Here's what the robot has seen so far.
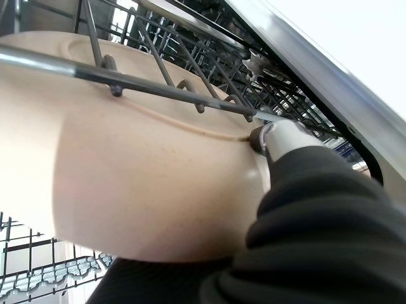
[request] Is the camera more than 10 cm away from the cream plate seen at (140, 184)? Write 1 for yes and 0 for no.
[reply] 0
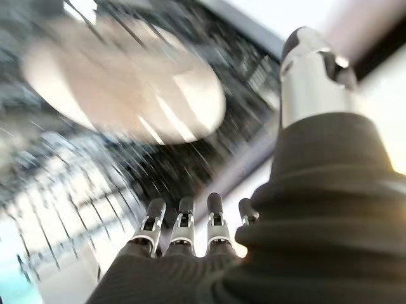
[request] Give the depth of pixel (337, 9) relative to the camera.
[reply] 12.0 cm.
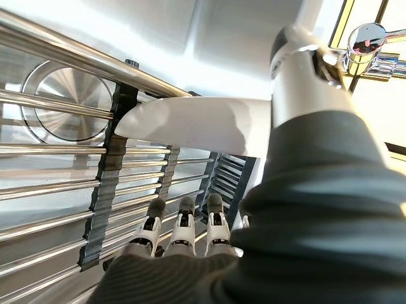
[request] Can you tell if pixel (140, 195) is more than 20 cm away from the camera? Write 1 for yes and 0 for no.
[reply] 1
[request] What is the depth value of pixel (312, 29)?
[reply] 28.5 cm.
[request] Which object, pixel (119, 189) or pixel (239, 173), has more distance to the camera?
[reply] Pixel (239, 173).
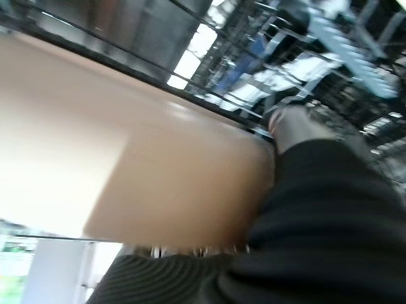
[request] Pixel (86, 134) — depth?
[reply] 6.9 cm.
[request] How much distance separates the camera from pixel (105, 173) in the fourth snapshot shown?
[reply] 7.1 cm.
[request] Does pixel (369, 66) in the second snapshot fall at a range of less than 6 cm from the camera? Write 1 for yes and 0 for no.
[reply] 0
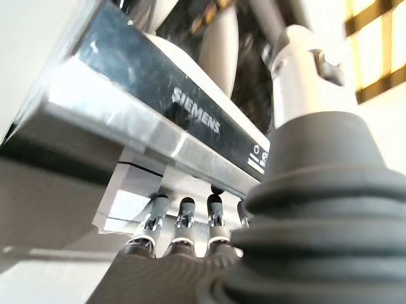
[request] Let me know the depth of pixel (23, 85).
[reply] 30.9 cm.
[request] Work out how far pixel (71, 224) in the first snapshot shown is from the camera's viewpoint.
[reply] 7.0 cm.
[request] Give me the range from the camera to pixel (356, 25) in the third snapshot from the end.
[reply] 34.9 cm.
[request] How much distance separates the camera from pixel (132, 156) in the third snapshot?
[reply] 21.0 cm.
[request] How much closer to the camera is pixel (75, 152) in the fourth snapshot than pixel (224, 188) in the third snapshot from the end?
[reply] 28.9 cm.
